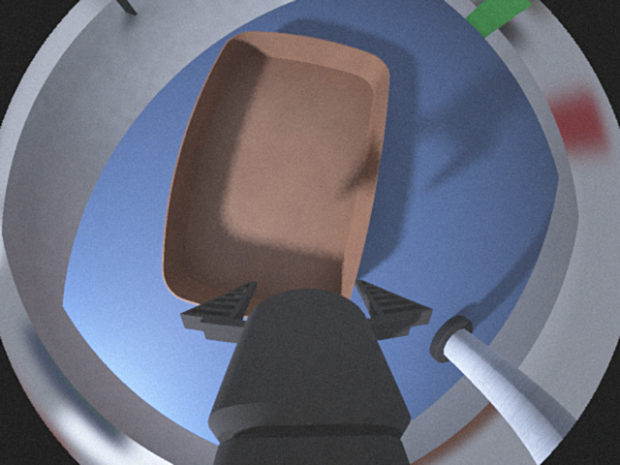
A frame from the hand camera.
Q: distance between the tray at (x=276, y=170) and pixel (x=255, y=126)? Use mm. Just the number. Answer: 58
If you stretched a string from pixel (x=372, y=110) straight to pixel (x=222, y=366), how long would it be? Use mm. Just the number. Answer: 393
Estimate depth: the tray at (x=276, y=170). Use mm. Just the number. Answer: 208
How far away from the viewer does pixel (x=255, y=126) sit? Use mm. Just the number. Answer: 201
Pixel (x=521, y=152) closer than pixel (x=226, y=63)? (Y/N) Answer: N
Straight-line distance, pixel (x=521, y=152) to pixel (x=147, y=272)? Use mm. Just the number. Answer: 731
